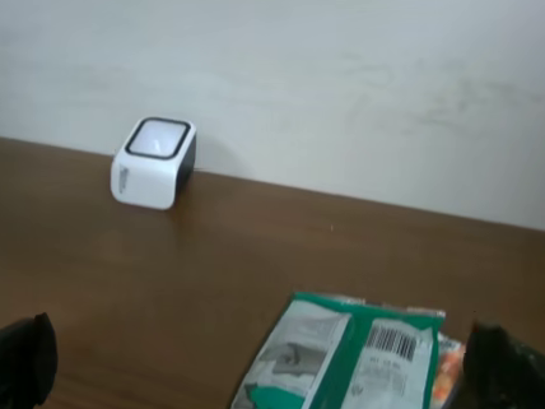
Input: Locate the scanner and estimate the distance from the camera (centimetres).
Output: (153,163), 52.6 cm
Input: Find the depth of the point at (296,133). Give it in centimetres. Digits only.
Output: 61.4
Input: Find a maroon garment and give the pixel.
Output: not in frame
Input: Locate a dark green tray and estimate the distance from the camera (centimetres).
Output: no dark green tray in this image
